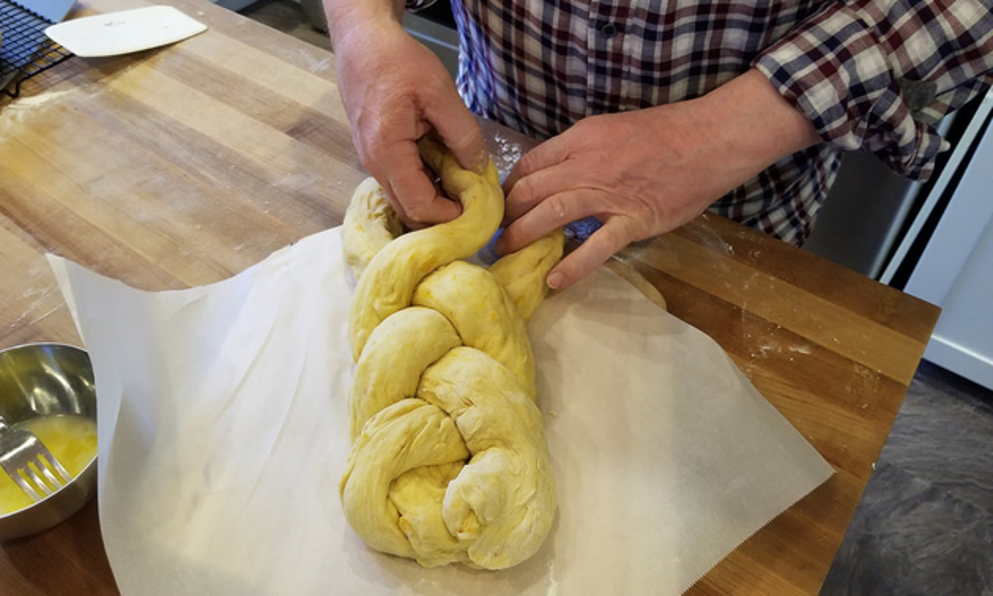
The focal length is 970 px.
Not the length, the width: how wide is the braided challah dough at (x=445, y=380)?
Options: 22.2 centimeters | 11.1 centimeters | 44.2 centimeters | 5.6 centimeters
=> 11.1 centimeters
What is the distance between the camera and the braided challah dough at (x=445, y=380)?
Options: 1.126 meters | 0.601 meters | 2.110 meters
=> 0.601 meters
